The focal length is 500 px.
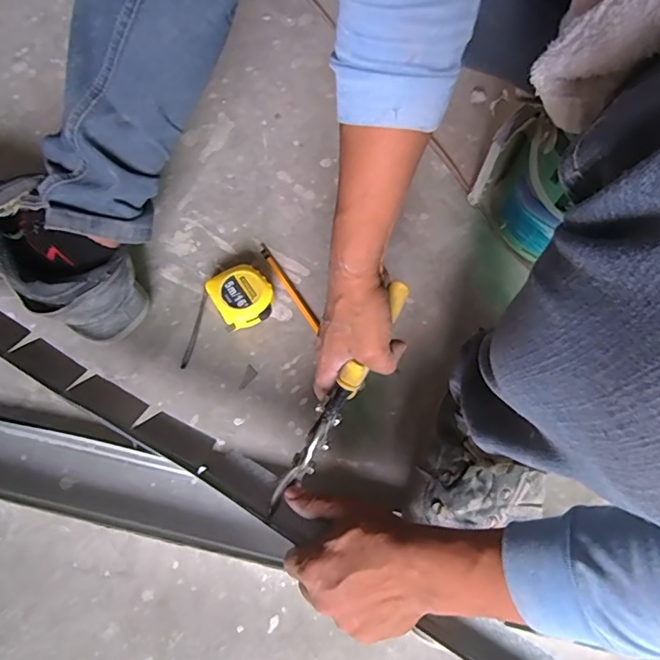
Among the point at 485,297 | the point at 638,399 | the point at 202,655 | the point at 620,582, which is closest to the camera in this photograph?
the point at 638,399

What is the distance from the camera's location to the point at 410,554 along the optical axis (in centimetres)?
37.0

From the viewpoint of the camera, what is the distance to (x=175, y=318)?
599 millimetres

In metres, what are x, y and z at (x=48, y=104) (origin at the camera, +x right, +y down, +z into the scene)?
(-0.393, -0.316, 0.702)

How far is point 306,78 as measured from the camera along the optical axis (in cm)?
75.7

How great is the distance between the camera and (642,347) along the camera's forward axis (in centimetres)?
12.8

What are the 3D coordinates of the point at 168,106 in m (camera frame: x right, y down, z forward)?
(-0.150, -0.207, 0.464)

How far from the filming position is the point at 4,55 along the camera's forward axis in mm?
744

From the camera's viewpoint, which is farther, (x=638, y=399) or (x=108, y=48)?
(x=108, y=48)

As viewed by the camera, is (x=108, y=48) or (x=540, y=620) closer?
(x=540, y=620)

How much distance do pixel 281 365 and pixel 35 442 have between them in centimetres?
28.0

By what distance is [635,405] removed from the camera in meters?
0.133

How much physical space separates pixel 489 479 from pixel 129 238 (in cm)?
42.2

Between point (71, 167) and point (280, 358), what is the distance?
0.290 m

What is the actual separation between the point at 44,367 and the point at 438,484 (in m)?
0.410

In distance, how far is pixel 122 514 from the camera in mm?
522

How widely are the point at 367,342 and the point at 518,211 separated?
33.0 cm

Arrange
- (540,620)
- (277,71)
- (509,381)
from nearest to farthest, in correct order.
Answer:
1. (509,381)
2. (540,620)
3. (277,71)

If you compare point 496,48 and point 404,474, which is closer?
point 496,48

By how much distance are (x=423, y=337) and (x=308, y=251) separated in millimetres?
182

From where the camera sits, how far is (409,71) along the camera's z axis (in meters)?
0.343

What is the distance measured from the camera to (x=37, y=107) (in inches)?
27.63

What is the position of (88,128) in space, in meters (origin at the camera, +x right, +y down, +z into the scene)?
(-0.214, -0.178, 0.444)
